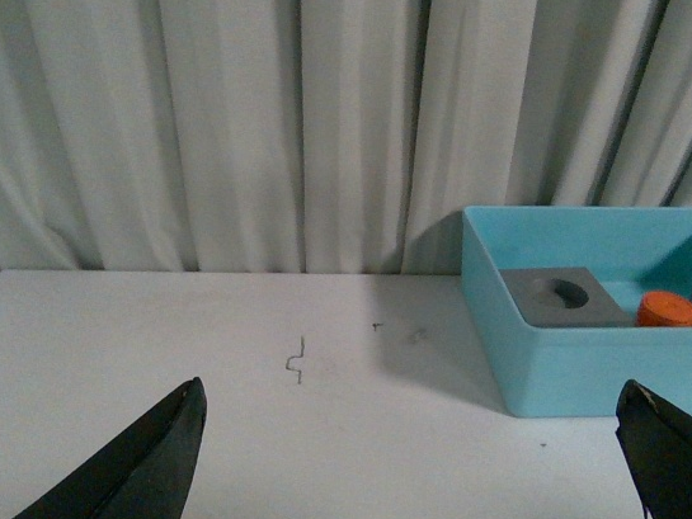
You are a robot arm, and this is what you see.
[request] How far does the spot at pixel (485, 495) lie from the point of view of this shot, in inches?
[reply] It's 14.6 in away.
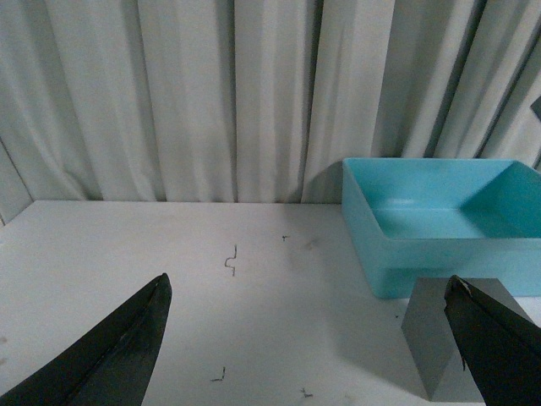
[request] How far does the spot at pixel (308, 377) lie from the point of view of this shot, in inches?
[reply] It's 13.8 in away.
